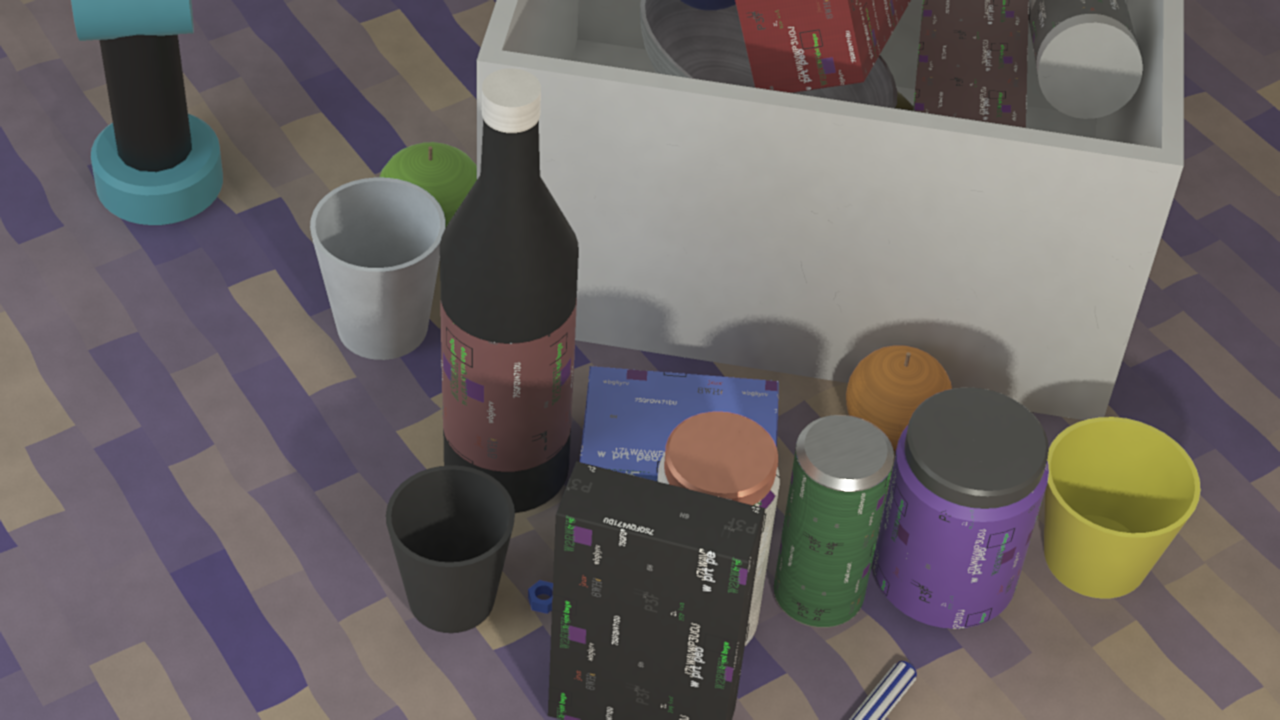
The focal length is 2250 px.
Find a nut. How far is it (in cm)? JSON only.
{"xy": [540, 590], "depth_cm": 129.7}
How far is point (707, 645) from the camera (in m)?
1.155
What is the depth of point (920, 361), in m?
1.359
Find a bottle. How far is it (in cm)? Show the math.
Position in the image: (509, 308)
Edges: (440, 290), (576, 290)
Size in pixels = 576 - 440 = 136 px
Real size ≈ 7.4 cm
Distance from the camera = focal length × real size / size in pixels = 2250 × 7.4 / 136 = 122.4 cm
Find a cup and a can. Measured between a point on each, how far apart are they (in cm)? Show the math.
Cup: at (379, 239), depth ≈ 142.0 cm
Can: at (832, 520), depth ≈ 121.6 cm
Difference across the image ≈ 31.4 cm
Depth difference = 142.0 - 121.6 = 20.4 cm
Distance = √(difference across the image² + depth difference²) = √(31.4² + 20.4²) = 37.4 cm
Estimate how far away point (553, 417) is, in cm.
129.1
